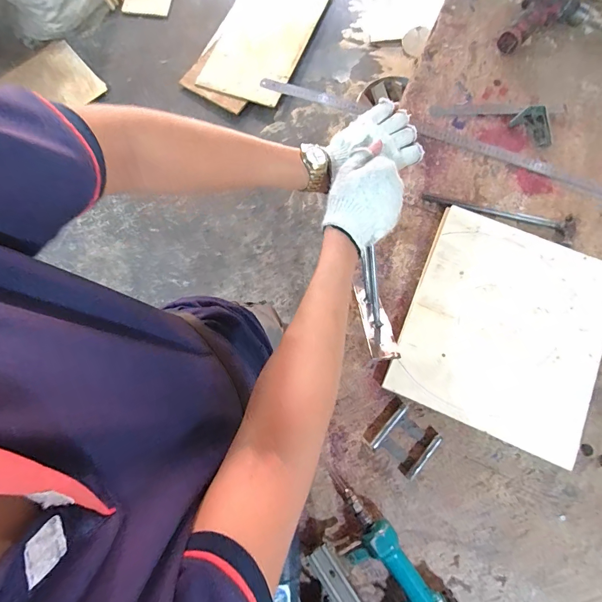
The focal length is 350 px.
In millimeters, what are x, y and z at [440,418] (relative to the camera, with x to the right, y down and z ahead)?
(246, 206, 621)

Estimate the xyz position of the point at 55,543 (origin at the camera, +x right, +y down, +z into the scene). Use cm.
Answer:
(-12.0, 11.8, 17.2)

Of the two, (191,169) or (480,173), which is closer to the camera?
(191,169)

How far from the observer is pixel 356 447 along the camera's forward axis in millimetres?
618

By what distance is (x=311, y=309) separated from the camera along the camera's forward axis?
0.36 meters

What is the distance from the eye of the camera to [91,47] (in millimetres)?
1707

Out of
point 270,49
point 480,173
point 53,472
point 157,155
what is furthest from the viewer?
point 270,49

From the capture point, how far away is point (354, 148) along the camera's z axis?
0.45 meters

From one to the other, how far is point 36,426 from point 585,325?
0.79 meters

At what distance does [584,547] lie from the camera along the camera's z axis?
0.57 metres

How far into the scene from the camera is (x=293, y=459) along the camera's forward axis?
29.0 cm

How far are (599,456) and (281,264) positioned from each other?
1.12m

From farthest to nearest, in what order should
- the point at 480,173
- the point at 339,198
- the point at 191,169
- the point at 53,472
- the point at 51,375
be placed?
the point at 480,173 > the point at 339,198 > the point at 191,169 > the point at 51,375 > the point at 53,472

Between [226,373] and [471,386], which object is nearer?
[226,373]

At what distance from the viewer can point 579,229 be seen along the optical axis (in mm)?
702

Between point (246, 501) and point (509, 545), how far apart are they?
0.54 meters

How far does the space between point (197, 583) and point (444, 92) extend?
0.92m

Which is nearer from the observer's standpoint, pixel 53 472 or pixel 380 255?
pixel 53 472

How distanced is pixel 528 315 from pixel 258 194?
1.15 m

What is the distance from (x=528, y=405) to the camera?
0.61 meters

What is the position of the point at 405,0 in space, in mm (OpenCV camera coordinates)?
(461, -1332, 1565)

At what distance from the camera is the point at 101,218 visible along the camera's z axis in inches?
58.21

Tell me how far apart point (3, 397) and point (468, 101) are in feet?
3.01
